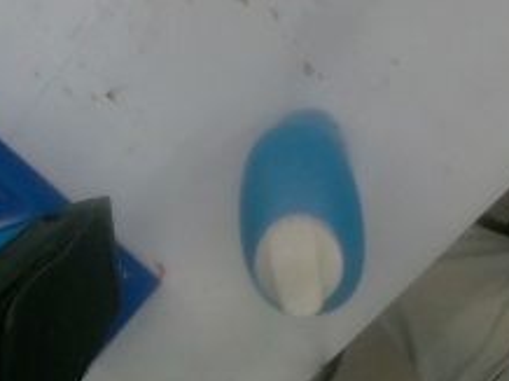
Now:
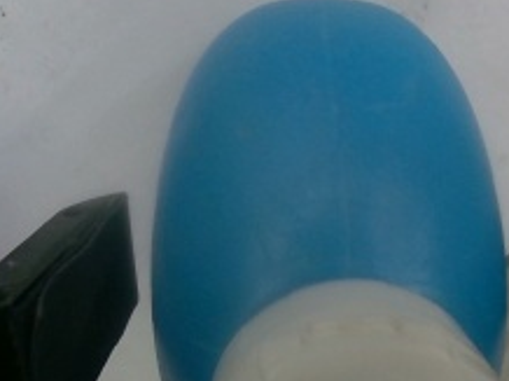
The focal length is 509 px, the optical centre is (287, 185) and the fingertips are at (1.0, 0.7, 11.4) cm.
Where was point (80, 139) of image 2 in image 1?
[185, 180]
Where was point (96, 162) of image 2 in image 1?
[196, 194]
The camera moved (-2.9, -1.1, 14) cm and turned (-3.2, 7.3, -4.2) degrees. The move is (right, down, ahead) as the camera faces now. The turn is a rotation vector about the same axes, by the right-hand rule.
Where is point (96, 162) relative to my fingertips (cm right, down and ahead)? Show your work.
Match in image 1: (196, 194)
Lens distortion: small
With the camera's turn undone = (196, 194) rotated by (3.2, -7.3, 4.2) degrees = (128, 156)
Shift in x = 128 - 96 = 32 px
Pixels from centre = 128 - 287 = -159 px
Depth = (focal length · move right - pixels from centre · move ahead) / shift = (509 · (-2.9) - (-159) · 14) / 32 = (-1476.1 - (-2226)) / 32 = 749.9 / 32 = 23.4 cm
Right of the camera = (x - centre x) · depth / focal length = (96 - 287) · 23.4 / 509 = -8.8 cm
Down from the camera = (y - centre y) · depth / focal length = (162 - 185) · 23.4 / 509 = -1.1 cm
From the fingertips = (right, down, depth) - fingertips = (-8.8, -1.1, 23.4) - (1.0, 0.7, 11.4) = (-9.8, -1.8, 12.0) cm
Between the fingers? no
